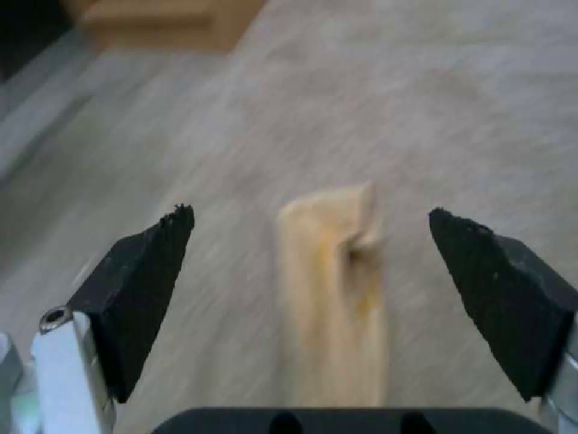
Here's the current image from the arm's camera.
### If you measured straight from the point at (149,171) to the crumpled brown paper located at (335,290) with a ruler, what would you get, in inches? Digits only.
13.3

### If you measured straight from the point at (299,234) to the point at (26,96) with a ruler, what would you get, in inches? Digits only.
30.7

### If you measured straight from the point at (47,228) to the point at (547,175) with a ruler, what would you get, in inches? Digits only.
24.5

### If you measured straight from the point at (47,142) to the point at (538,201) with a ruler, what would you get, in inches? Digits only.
29.4

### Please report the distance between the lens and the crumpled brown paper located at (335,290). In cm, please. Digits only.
22.0

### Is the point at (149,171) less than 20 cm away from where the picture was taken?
No.

